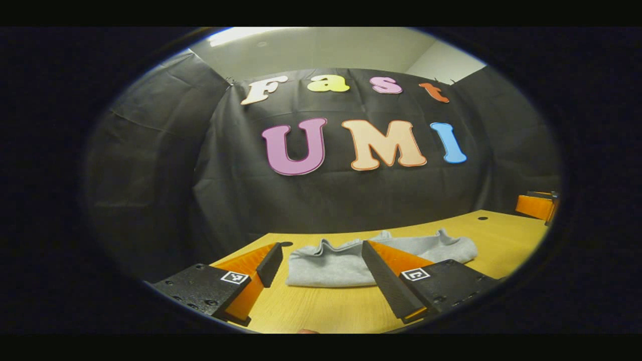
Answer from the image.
Where along the depth axis is the spot at pixel (274, 77), counting from the camera in centimeters? 74.9 centimeters
Determine the distance from the spot at pixel (274, 77) to the spot at pixel (414, 127). (Unit: centimeters) 87.4 centimeters
I'd like the distance from the camera to the spot at pixel (211, 223). (Unit: centimeters) 66.2 centimeters
So how far away from us is the spot at pixel (330, 169) in this picture in centimeters? 68.1 centimeters
How far does the camera sit from the spot at pixel (392, 158) in centimeters? 65.3 centimeters
What's the z-distance of the spot at pixel (414, 127) from the camera in centimeters? 66.1 centimeters
Estimate the true distance between the spot at pixel (330, 169) and the spot at pixel (392, 158). (Unit: centimeters) 28.5 centimeters
